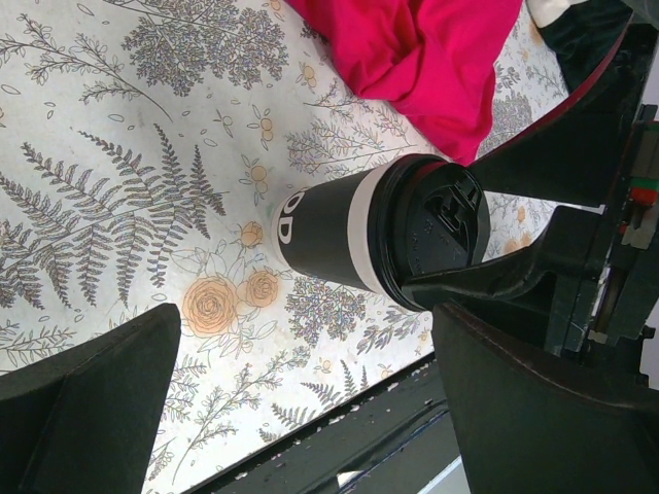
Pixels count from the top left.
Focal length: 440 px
Question: If you stretched a string from pixel <417, 467> straight to pixel <618, 53>, how long would it be in inches?
Answer: about 15.4 in

Question: Pixel <37, 440> is how far from the camera in inches?
Answer: about 2.8 in

Question: Distance from camera: which is greater, pixel <595, 62> or pixel <282, 76>?
Answer: pixel <595, 62>

